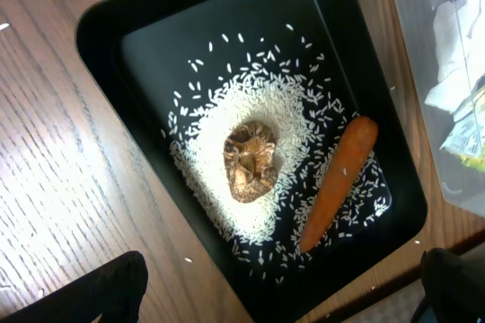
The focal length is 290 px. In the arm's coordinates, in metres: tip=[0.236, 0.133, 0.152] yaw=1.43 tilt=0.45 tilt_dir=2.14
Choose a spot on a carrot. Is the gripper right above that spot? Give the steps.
Carrot: pixel (359, 135)
Going straight down, the gripper lands at: (217, 171)
Offset right in the picture: about 0.117 m
Offset up in the picture: about 0.030 m
Picture right, in the arm's axes = (cos(yaw), sin(yaw)) = (cos(1.43), sin(1.43)) = (0.140, 0.990)
Picture up, in the arm's axes = (-sin(yaw), cos(yaw)) = (-0.990, 0.140)
Move = offset right * picture right + offset up * picture up = 0.117 * (0.140, 0.990) + 0.030 * (-0.990, 0.140) = (-0.013, 0.120) m
New position = tip + move = (0.236, 0.133) + (-0.013, 0.120) = (0.223, 0.253) m
Length of the move = sqrt((-0.013)^2 + 0.120^2) = 0.121 m
Lined up (within 0.02 m)? 0.121 >= 0.02, so no
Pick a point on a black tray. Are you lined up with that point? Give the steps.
Black tray: pixel (330, 21)
Going straight down, the gripper lands at: (217, 171)
Offset right in the picture: about 0.095 m
Offset up in the picture: about 0.126 m
Picture right, in the arm's axes = (cos(yaw), sin(yaw)) = (cos(1.43), sin(1.43)) = (0.140, 0.990)
Picture up, in the arm's axes = (-sin(yaw), cos(yaw)) = (-0.990, 0.140)
Move = offset right * picture right + offset up * picture up = 0.095 * (0.140, 0.990) + 0.126 * (-0.990, 0.140) = (-0.111, 0.112) m
New position = tip + move = (0.236, 0.133) + (-0.111, 0.112) = (0.125, 0.245) m
Length of the move = sqrt((-0.111)^2 + 0.112^2) = 0.158 m
Lined up (within 0.02 m)? 0.158 >= 0.02, so no
